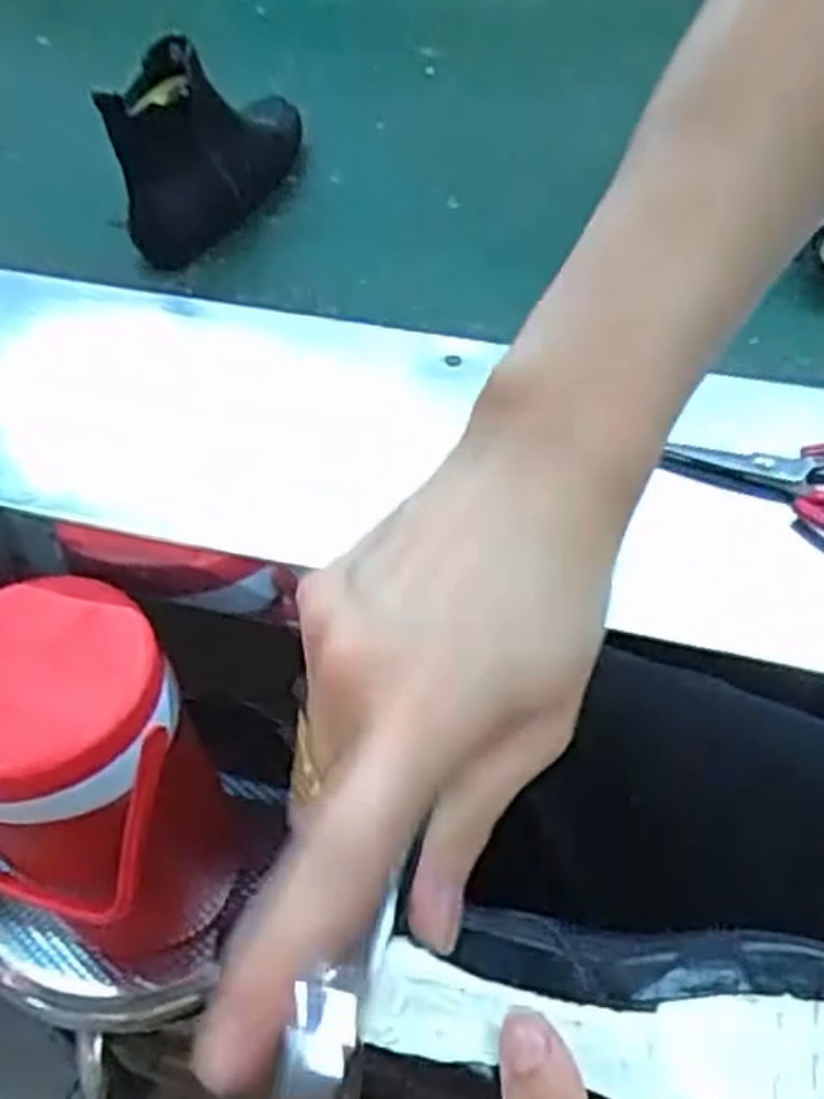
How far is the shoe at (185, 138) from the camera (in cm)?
87.0
